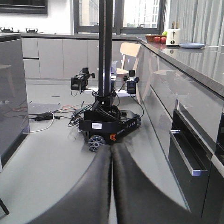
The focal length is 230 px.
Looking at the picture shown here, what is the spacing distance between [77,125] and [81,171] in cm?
80.5

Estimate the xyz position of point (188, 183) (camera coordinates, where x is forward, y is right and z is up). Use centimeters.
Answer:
(125.6, 40.9, -38.1)

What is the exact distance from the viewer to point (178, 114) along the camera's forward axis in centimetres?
144.2

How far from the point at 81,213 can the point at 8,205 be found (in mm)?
1525

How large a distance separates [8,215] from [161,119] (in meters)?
1.27

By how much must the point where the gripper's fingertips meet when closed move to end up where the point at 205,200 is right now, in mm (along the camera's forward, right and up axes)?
(912, 406, -362)

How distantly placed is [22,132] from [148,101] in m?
1.34

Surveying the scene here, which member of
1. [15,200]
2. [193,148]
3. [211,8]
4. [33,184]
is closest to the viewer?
[193,148]

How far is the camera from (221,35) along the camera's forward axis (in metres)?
2.20

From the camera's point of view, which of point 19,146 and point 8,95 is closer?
point 8,95

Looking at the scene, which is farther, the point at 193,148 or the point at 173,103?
the point at 173,103

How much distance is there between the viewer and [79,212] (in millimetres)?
63

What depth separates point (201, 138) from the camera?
1.05 m

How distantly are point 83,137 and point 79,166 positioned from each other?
1.518 ft

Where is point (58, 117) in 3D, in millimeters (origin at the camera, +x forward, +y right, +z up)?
(2642, -610, -61)

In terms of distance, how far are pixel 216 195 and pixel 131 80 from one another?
135.2cm

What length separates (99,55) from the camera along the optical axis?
2.04 metres

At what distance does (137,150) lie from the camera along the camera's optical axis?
2.01 metres

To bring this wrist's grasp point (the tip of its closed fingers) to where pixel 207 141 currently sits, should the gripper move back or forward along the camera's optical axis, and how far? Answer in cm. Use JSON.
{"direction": "forward", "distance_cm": 86.6}

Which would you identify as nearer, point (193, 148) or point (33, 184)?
point (193, 148)

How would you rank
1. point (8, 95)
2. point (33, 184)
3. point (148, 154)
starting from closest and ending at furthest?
point (33, 184) → point (8, 95) → point (148, 154)

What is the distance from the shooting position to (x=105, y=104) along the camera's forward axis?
215.5 cm

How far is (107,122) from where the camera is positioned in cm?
193.5

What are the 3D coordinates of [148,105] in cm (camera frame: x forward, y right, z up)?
(258.8, 41.1, 7.1)

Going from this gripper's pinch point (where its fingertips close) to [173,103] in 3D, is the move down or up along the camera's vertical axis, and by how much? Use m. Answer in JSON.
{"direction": "up", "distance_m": 0.083}

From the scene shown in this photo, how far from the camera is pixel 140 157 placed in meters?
1.90

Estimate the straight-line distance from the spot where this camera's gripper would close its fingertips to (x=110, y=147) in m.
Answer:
0.006
